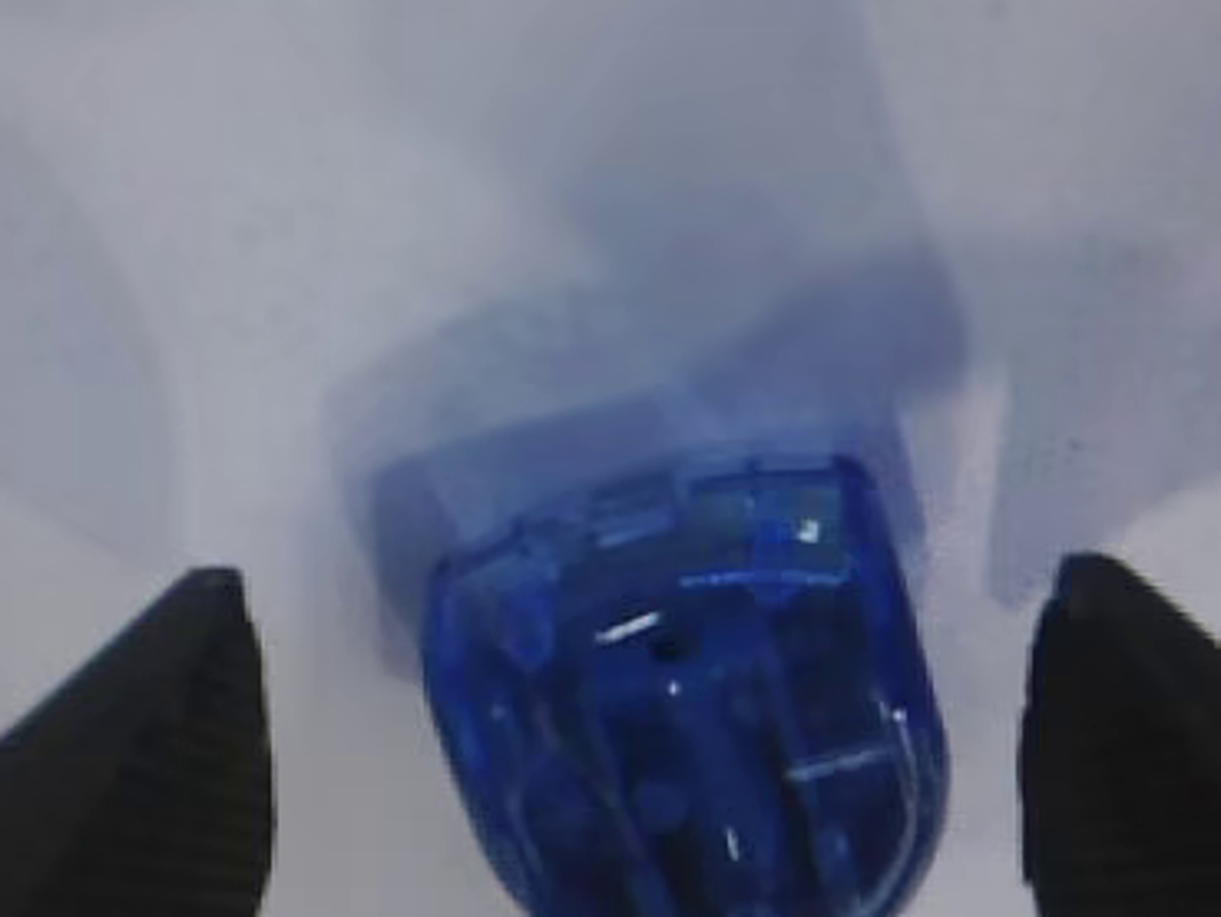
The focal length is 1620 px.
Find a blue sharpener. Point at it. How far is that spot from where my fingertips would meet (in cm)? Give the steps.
Where the fingertips would meet: pixel (639, 609), depth ≈ 12.1 cm
Blue sharpener: pixel (683, 710), depth ≈ 12.2 cm
Forward = object depth − fingertip depth = 12.2 − 12.1 = 0.1 cm
Right of the fingertips ≈ 0.3 cm
Down from the fingertips ≈ 0.8 cm
Distance = √(forward² + right² + down²) = √(0.1² + 0.3² + 0.8²) = 0.9 cm
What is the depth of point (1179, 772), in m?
0.09
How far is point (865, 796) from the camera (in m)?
0.12
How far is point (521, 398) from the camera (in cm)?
12.8
